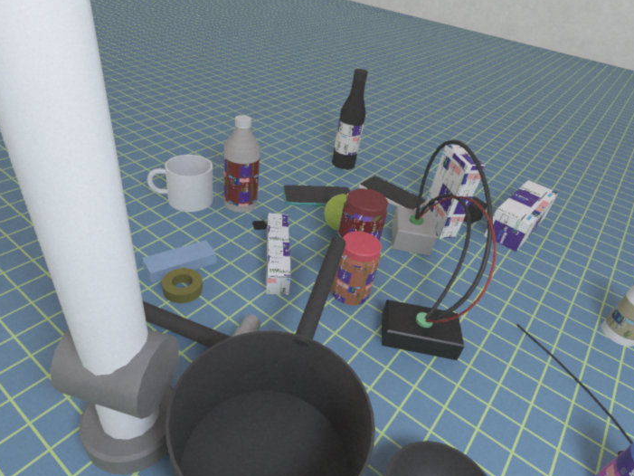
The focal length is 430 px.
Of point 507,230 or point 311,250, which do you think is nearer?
point 311,250

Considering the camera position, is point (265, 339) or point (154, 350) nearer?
point (154, 350)

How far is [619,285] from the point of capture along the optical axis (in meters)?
0.851

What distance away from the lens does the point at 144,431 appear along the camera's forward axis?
45.4 centimetres

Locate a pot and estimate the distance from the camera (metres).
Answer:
[271,422], 0.520 metres

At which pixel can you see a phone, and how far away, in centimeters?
(392, 193), 100.4 centimeters

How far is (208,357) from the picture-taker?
1.511 feet

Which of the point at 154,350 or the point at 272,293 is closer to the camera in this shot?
the point at 154,350

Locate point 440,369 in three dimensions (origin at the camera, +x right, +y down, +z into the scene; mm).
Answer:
(179, 190, 626)

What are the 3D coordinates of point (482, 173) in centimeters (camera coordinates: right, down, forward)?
(24.4, -9.5, 64.9)

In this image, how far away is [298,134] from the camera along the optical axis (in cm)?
121.8

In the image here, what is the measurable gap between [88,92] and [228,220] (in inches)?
23.88

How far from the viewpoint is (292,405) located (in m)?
0.541

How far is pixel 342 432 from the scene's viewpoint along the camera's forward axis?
50.7 centimetres

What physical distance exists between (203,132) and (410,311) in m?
0.769

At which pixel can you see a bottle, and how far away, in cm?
(351, 124), 101.4 cm

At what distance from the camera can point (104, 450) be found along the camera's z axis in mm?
435

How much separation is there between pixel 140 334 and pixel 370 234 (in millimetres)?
397

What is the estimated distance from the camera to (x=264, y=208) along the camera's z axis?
2.941ft

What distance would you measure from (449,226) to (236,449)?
0.596 metres
